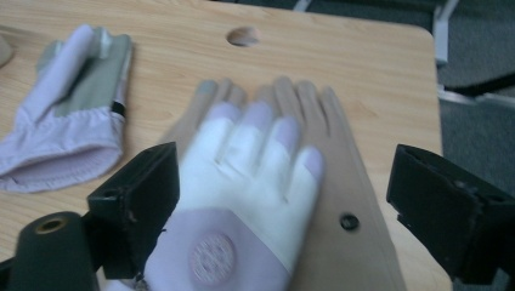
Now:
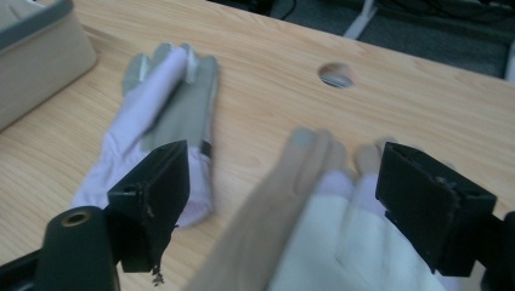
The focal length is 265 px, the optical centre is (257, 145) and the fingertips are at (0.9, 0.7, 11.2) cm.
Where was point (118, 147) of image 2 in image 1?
[30, 117]
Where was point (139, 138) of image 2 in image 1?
[51, 107]
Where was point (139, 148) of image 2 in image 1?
[52, 115]
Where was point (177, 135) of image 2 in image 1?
[89, 100]
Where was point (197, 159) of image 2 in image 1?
[107, 116]
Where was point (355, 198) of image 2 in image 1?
[238, 118]
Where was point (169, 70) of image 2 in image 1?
[76, 46]
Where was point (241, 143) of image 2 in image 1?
[154, 103]
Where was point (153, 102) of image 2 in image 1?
[63, 76]
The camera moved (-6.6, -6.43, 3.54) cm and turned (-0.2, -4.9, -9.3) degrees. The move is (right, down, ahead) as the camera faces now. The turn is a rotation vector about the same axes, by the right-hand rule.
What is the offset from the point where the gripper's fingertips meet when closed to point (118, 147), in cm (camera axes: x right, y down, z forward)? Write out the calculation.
Match in image 1: (30, 117)
Lens distortion: small
Corrected for the turn = (30, 117) rotated by (0.2, 4.9, 9.3) degrees = (73, 86)
Disparity in y = 86 − 147 = -61 px
Pixels from centre = 86 − 145 = -59 px
Depth = (focal length × move down − pixels from centre × move ahead) / disparity = (265 × (-6.43) − (-59) × 3.54) / (-61) = (-1703.95 − (-208.86)) / (-61) = -1495.09 / (-61) = 24.5 cm
Right of the camera = (x − centre x) × depth / focal length = (118 − 257) × 24.5 / 265 = -12.9 cm
Down from the camera = (y − centre y) × depth / focal length = (147 − 145) × 24.5 / 265 = 0.2 cm
From the fingertips = (right, down, depth) − fingertips = (-12.9, 0.2, 24.5) − (0.9, 0.7, 11.2) = (-13.8, -0.5, 13.3) cm
Would the fingertips close on that exact spot? no
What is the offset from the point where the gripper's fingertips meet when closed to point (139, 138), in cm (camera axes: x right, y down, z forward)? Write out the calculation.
Match in image 1: (51, 107)
Lens distortion: small
Corrected for the turn = (51, 107) rotated by (0.2, 4.9, 9.3) degrees = (93, 79)
Disparity in y = 79 − 138 = -59 px
Pixels from centre = 79 − 145 = -66 px
Depth = (focal length × move down − pixels from centre × move ahead) / disparity = (265 × (-6.43) − (-66) × 3.54) / (-59) = (-1703.95 − (-233.64)) / (-59) = -1470.31 / (-59) = 24.9 cm
Right of the camera = (x − centre x) × depth / focal length = (139 − 257) × 24.9 / 265 = -11.1 cm
Down from the camera = (y − centre y) × depth / focal length = (138 − 145) × 24.9 / 265 = -0.7 cm
From the fingertips = (right, down, depth) − fingertips = (-11.1, -0.7, 24.9) − (0.9, 0.7, 11.2) = (-12.0, -1.4, 13.7) cm
Would the fingertips close on that exact spot? no
